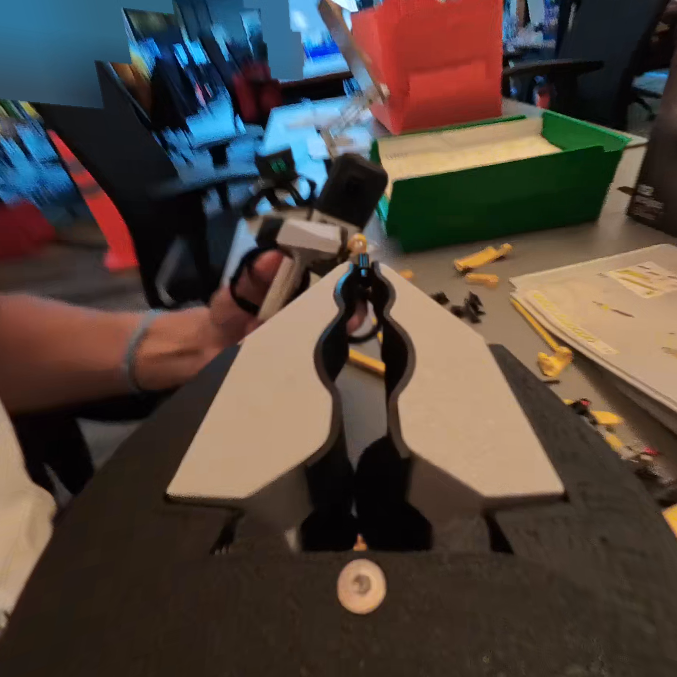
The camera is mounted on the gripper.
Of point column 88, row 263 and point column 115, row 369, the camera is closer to point column 115, row 369.
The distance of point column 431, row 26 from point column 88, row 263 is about 2.376 m.
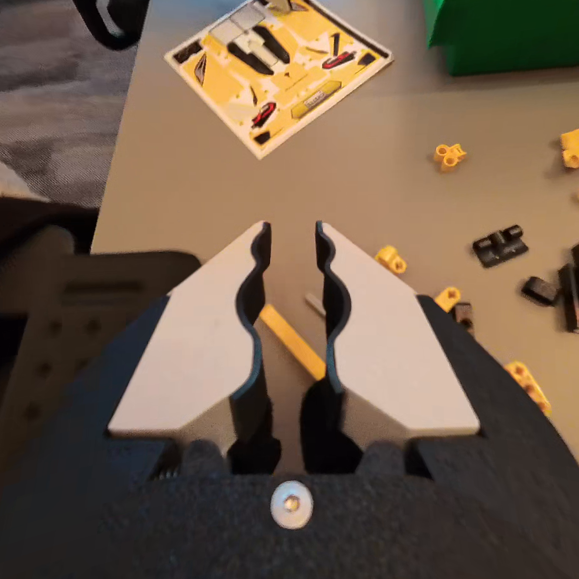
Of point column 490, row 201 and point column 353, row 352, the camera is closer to point column 353, row 352.
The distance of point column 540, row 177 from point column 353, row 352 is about 0.185 m.
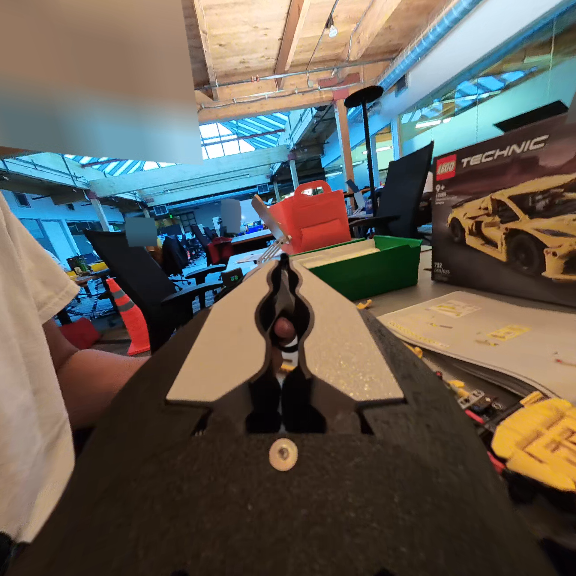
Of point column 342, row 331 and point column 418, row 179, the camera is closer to point column 342, row 331.
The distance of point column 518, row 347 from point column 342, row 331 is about 0.327 m.
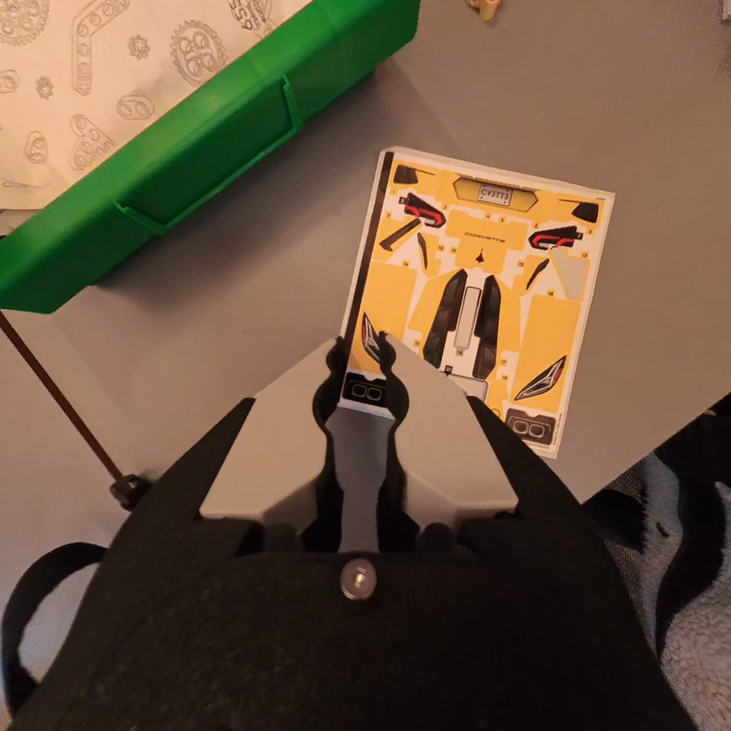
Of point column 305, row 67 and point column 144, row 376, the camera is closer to point column 305, row 67.
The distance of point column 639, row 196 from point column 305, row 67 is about 0.165 m.
